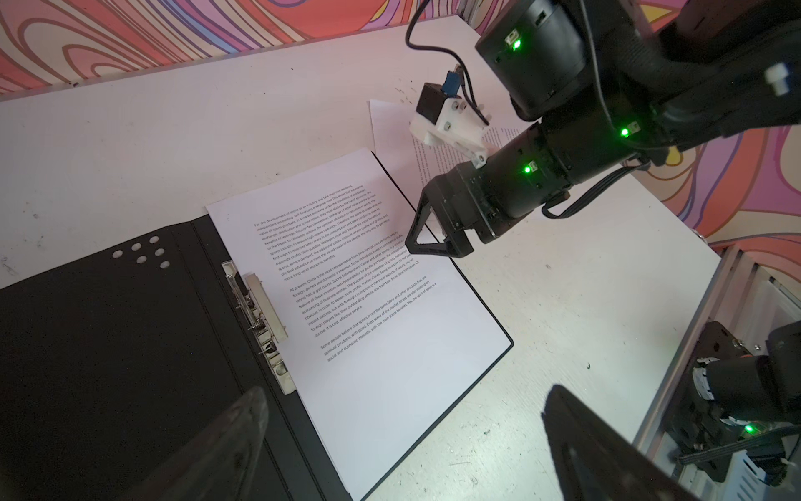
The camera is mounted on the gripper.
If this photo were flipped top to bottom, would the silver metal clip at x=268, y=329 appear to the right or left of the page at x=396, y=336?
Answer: Left.
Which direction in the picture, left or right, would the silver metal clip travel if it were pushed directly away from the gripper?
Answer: Left.
